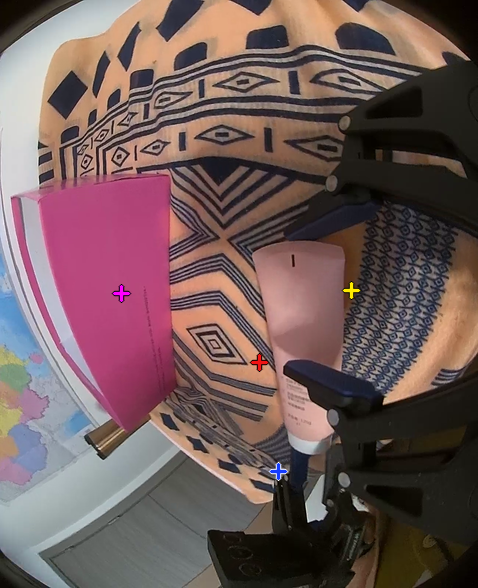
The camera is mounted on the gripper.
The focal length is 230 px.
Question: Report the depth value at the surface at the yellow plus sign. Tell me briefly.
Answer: It's 0.116 m away.

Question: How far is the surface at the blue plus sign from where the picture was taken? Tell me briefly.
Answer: The surface at the blue plus sign sits about 0.267 m away.

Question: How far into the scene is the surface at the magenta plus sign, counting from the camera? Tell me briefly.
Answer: Roughly 0.165 m.

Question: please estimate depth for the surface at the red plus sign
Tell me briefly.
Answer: About 0.187 m from the camera.

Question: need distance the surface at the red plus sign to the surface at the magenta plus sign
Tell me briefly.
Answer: ~0.126 m

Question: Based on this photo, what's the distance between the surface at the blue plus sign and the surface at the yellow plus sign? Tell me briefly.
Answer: About 0.301 m apart.

